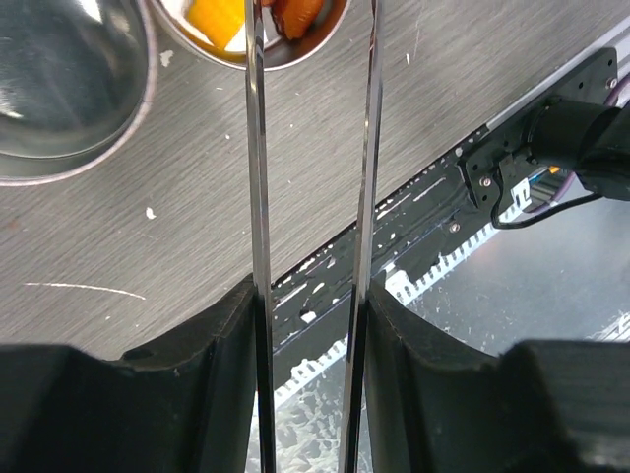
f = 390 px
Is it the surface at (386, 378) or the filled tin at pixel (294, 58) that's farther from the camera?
The filled tin at pixel (294, 58)
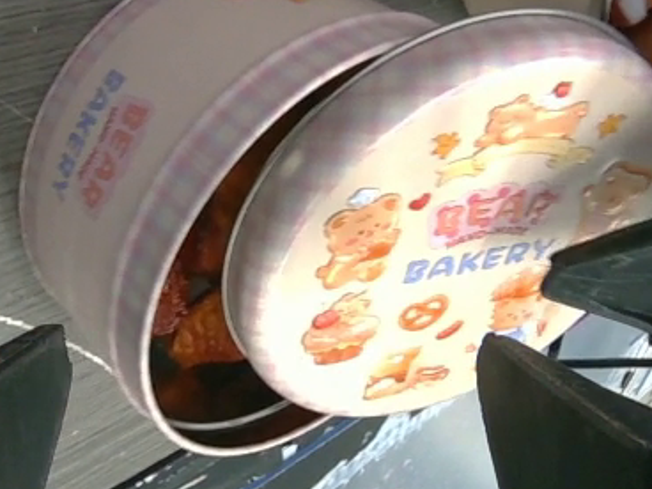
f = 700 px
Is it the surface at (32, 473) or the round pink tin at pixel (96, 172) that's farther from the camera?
The round pink tin at pixel (96, 172)
